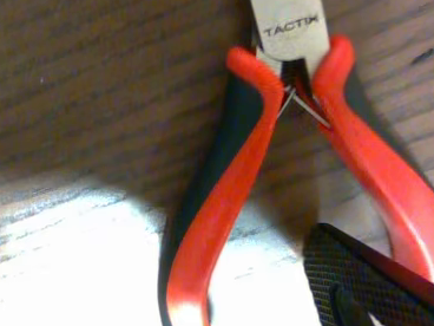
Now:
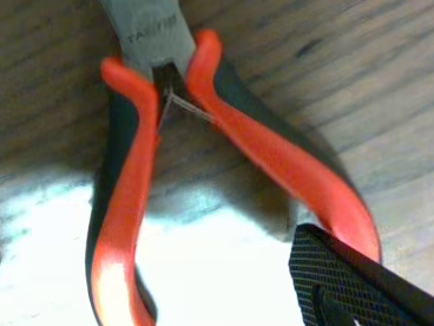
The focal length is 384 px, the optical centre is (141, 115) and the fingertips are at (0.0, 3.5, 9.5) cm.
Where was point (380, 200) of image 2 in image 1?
out of view
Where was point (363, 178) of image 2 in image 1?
out of view
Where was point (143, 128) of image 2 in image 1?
[265, 121]
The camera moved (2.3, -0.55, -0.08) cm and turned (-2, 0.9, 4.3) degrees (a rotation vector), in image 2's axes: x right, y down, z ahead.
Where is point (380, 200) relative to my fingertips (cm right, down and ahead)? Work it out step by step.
Same point in image 1: out of view, so can't triangulate
Depth by eye ≈ 9.8 cm
Right of the camera = (x - centre x) · depth / focal length = (380 - 141) · 9.8 / 384 = 6.1 cm
Down from the camera = (y - centre y) · depth / focal length = (200 - 115) · 9.8 / 384 = 2.2 cm
From the fingertips = (right, down, depth) - fingertips = (6.1, 2.2, 9.8) - (0.0, 3.5, 9.5) = (6.1, -1.3, 0.3) cm
Between the fingers? no
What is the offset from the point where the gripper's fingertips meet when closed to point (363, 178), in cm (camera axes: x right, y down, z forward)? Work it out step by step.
Same point in image 1: out of view, so can't triangulate
Depth by eye ≈ 9.6 cm
Right of the camera = (x - centre x) · depth / focal length = (363 - 141) · 9.6 / 384 = 5.5 cm
Down from the camera = (y - centre y) · depth / focal length = (178 - 115) · 9.6 / 384 = 1.6 cm
From the fingertips = (right, down, depth) - fingertips = (5.5, 1.6, 9.6) - (0.0, 3.5, 9.5) = (5.5, -1.9, 0.1) cm
Between the fingers? no
